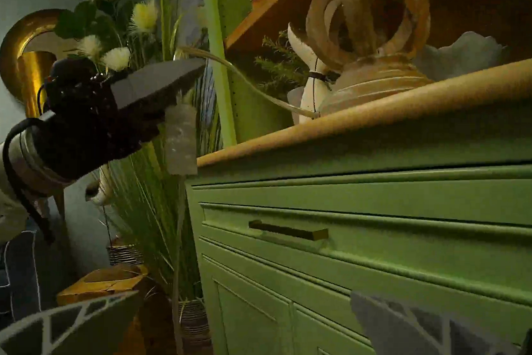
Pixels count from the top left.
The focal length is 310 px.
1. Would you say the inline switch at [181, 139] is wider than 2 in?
no
